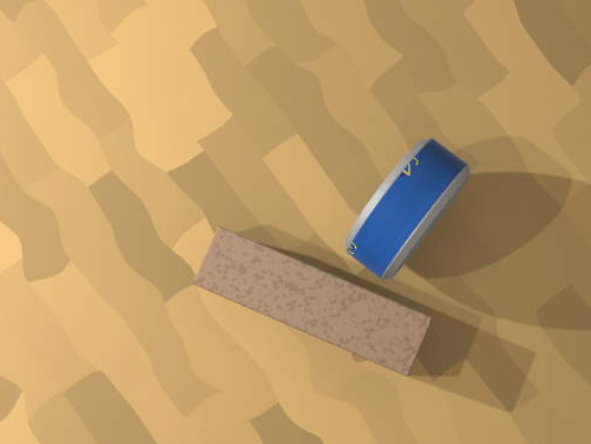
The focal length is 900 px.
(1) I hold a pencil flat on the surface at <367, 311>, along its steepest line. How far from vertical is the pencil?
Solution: 90°
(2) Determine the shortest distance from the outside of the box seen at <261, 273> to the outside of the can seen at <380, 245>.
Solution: 0.9 cm
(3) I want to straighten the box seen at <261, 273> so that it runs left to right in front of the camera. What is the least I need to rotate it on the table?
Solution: 24°
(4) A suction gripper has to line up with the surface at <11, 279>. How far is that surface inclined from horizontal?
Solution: 0°
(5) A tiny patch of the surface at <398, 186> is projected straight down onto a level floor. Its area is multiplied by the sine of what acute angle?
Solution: 89°
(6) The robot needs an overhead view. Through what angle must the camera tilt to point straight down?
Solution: 10°
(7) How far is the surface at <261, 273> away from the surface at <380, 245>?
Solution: 8.0 cm
